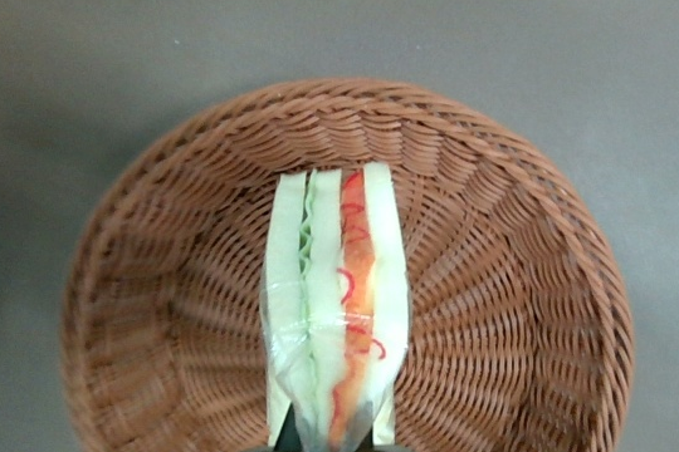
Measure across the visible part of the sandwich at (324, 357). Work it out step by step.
Physical size ≈ 3.9 cm
Edge pixels: (267, 361), (406, 353)
Size in the image = sqrt((406 - 267)^2 + (361 - 353)^2) = 139 px
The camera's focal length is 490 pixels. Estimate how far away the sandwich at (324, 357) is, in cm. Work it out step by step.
Depth = focal length * physical size / size in the image = 490 * 3.9 / 139 = 13.7 cm
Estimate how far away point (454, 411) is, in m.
0.294
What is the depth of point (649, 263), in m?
0.292
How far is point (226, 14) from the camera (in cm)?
26.6
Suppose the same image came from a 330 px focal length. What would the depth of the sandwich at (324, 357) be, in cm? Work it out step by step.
Depth = focal length * physical size / size in the image = 330 * 3.9 / 139 = 9.3 cm
